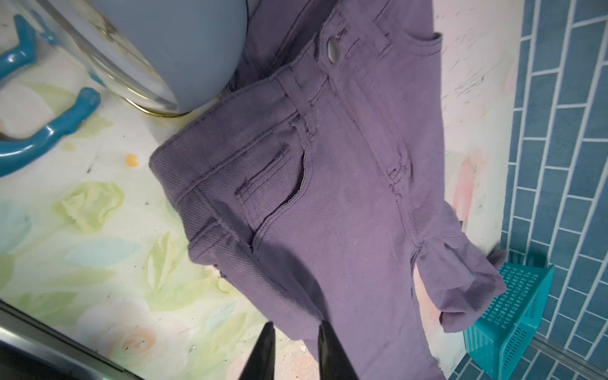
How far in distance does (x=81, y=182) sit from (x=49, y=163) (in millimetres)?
17

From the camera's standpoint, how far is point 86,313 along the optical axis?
15.9cm

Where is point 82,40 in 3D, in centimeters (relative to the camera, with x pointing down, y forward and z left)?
(-5.8, 8.2, 8.2)

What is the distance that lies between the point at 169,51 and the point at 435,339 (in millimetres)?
826

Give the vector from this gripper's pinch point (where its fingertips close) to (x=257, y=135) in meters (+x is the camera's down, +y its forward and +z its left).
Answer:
(-0.095, 0.056, 0.028)

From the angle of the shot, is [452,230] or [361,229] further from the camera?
[452,230]

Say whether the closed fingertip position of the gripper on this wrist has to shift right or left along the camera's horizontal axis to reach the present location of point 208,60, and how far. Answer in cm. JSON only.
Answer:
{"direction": "left", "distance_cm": 3.7}

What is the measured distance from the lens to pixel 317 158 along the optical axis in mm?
200

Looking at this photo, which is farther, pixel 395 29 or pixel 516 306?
pixel 516 306

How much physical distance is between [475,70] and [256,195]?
412 mm

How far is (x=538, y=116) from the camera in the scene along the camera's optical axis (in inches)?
16.54

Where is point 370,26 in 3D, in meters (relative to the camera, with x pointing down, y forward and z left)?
(-0.134, 0.173, -0.060)

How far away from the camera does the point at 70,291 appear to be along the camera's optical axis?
151 mm

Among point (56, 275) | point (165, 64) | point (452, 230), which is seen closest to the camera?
point (165, 64)

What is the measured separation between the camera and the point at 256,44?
161 millimetres

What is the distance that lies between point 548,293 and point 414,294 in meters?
0.58

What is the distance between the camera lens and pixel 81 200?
0.14 metres

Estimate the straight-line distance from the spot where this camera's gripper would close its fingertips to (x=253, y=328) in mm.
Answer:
182

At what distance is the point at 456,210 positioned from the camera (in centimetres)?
44.0

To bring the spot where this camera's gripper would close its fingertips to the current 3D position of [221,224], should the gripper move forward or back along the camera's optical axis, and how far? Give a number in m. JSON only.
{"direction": "forward", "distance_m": 0.040}

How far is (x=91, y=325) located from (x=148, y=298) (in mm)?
39

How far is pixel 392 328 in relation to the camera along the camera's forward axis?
1.288 feet

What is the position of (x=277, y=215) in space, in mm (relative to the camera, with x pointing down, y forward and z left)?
(11, 193, 18)

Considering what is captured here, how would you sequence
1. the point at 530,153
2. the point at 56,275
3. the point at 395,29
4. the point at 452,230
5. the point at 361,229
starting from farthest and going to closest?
1. the point at 530,153
2. the point at 452,230
3. the point at 361,229
4. the point at 395,29
5. the point at 56,275

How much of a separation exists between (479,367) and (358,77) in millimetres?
1003

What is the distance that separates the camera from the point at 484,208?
1.686 feet

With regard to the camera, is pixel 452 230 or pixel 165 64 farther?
pixel 452 230
